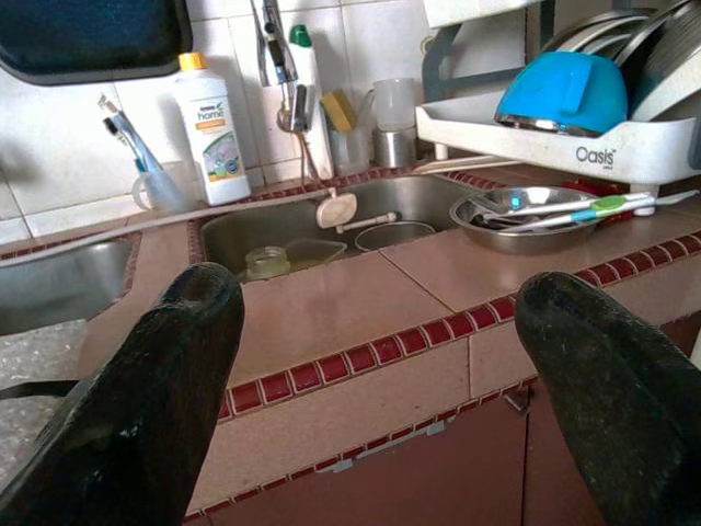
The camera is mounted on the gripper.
Q1. please estimate depth for point column 43, row 249
A1. 60.4 cm

Q2. In terms of distance from the camera, does point column 378, row 276 exceed point column 239, row 141? (Y/N)
A2. N

Q3. Please determine how far apart point column 174, row 93 and point column 221, row 226 are.
A3. 19.9 cm

Q4. Does the camera see point column 187, row 444 from a shorter distance than point column 174, row 93? (Y/N)
A4. Y

